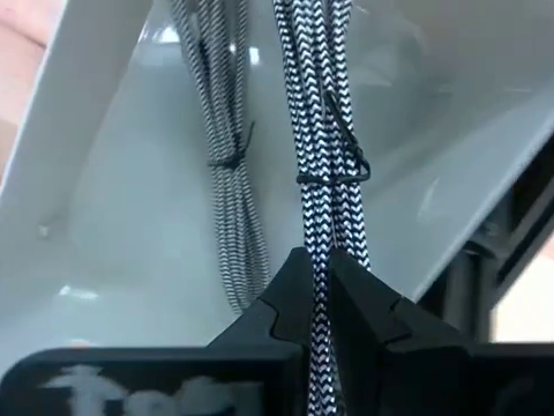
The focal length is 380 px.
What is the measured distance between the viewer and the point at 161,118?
180 mm

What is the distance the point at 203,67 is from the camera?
0.162 meters

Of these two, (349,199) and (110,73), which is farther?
(110,73)

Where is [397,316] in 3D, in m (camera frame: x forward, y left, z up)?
(0.069, -0.022, -0.020)

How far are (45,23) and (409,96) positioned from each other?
16.7cm

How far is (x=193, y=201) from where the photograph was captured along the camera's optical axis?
19.5 centimetres

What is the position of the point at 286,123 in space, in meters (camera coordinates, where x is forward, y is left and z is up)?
(0.179, -0.005, 0.040)

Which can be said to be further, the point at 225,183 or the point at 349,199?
the point at 225,183

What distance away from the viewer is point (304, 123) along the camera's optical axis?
0.357ft

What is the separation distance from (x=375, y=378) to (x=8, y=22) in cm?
20.2

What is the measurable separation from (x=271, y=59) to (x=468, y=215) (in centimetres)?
10.5

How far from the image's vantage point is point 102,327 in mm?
205

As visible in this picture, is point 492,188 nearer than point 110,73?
Yes

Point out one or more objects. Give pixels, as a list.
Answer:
- black-and-white cable (321, 128)
- grey bin (477, 151)

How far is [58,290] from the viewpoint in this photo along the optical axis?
0.653 feet

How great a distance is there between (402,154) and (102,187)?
150 millimetres

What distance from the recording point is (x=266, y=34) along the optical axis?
16.4cm

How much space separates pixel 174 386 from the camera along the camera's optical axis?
3.6 centimetres
